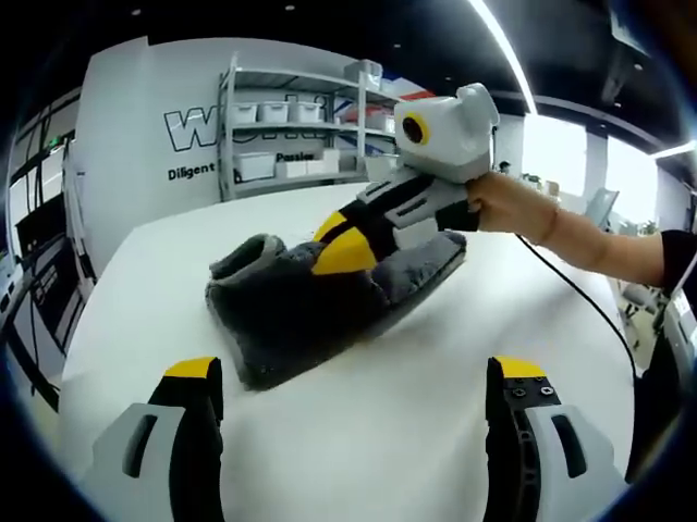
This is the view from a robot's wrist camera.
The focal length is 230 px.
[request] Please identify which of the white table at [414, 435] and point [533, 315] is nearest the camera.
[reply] the white table at [414, 435]
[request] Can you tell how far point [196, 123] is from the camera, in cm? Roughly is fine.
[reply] 167 cm
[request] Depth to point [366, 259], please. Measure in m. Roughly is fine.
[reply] 0.17 m
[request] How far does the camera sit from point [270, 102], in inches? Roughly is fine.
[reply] 68 in
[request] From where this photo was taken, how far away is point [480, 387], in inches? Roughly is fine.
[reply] 6 in
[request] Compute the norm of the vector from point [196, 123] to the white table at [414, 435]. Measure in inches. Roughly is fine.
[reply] 108 in
